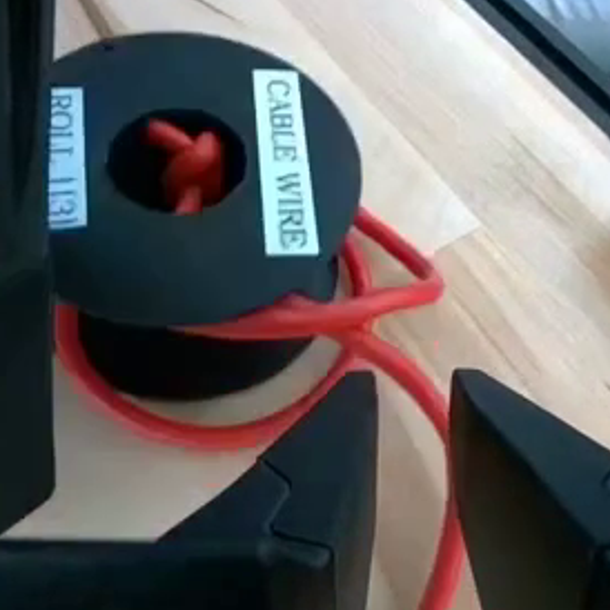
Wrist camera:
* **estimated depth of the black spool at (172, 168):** 136mm
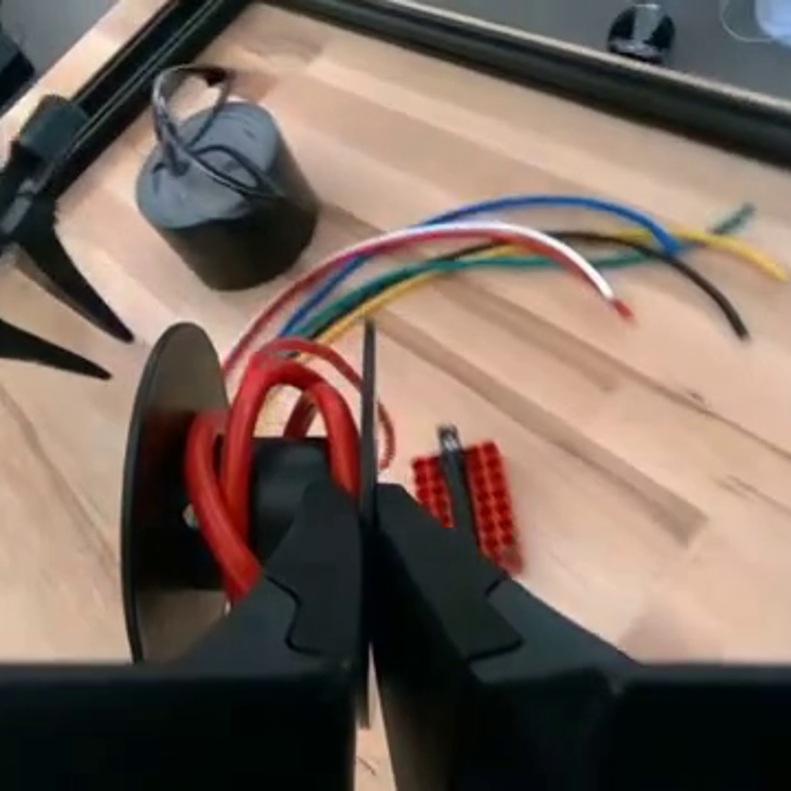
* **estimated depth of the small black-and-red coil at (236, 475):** 115mm
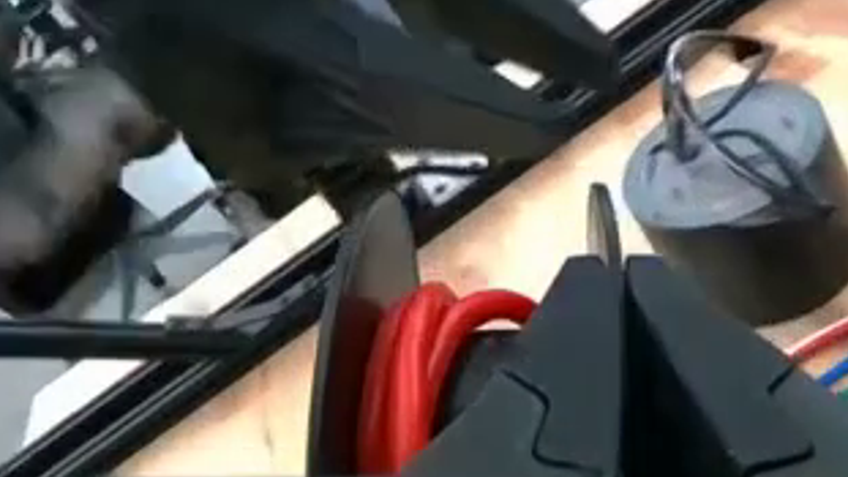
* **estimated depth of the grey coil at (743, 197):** 396mm
